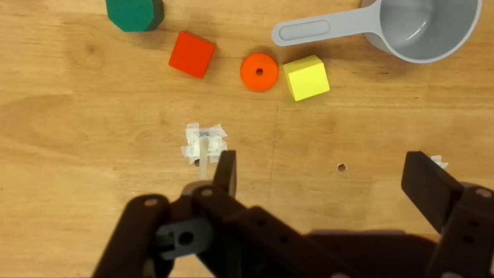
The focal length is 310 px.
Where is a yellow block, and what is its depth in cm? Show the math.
Location: (306, 78)
Edges: (287, 83), (325, 71)
Size in the image = sqrt((325 - 287)**2 + (83 - 71)**2) = 40 px
Real size ~ 3.7 cm
Distance = focal length * real size / size in the image = 310 * 3.7 / 40 = 28.7 cm
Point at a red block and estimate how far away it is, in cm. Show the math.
Location: (191, 54)
Edges: (173, 47), (210, 62)
Size in the image = sqrt((210 - 173)**2 + (62 - 47)**2) = 40 px
Real size ~ 3.3 cm
Distance = focal length * real size / size in the image = 310 * 3.3 / 40 = 25.6 cm
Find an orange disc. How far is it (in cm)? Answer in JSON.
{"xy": [260, 73], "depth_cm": 30.9}
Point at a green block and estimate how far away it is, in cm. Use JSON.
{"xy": [131, 7], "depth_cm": 25.1}
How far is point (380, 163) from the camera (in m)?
0.35
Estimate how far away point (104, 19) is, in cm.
28.7
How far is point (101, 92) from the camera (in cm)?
30.6
